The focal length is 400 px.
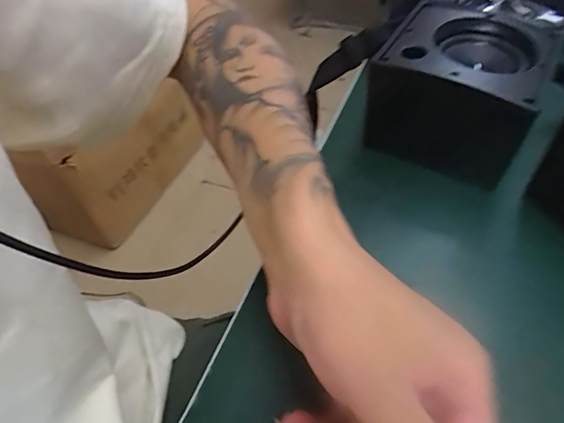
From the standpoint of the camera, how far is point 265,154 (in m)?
0.23

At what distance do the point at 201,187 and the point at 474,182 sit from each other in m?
1.12

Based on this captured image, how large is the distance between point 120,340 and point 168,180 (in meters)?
0.79

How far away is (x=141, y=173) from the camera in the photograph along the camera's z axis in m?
1.18

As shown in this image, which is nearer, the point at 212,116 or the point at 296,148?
the point at 296,148

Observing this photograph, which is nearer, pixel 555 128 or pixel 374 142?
pixel 555 128

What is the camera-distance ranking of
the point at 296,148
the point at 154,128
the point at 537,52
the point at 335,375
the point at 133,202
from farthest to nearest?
the point at 154,128 → the point at 133,202 → the point at 537,52 → the point at 296,148 → the point at 335,375

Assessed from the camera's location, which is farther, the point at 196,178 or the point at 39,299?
the point at 196,178

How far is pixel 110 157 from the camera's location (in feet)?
3.88

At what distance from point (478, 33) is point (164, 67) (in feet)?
0.80

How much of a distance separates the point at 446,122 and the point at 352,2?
156.0 cm

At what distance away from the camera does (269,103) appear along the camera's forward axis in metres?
0.26

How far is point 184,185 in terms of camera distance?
4.463ft

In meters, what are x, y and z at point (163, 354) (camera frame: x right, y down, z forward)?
(-0.126, 0.154, 0.432)

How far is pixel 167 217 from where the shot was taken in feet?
4.43

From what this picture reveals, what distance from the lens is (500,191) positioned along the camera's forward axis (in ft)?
0.98

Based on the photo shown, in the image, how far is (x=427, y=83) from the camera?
0.914 ft

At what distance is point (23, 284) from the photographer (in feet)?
0.94

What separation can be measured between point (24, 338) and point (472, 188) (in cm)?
35.2

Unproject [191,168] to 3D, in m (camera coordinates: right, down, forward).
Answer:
(-0.288, -0.134, 1.352)

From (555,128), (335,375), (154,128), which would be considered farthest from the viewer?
(154,128)

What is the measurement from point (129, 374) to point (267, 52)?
32.7cm

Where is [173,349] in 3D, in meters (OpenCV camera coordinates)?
(-0.118, 0.152, 0.443)
